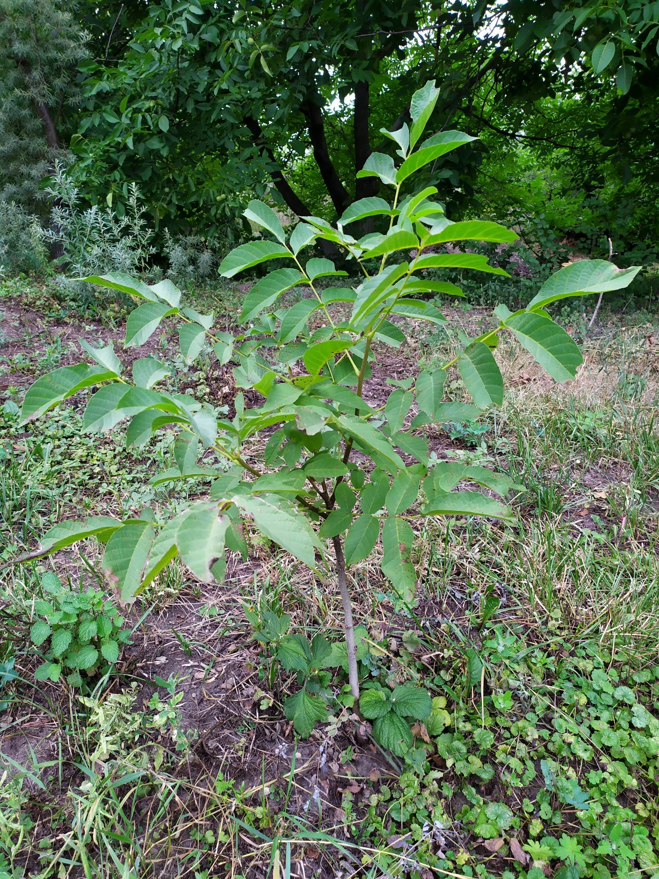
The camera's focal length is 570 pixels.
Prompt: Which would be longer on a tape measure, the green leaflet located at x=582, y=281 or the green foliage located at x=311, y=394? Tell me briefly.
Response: I think the green foliage.

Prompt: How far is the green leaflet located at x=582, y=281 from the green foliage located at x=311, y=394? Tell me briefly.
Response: Around 29.8 cm, point to point.

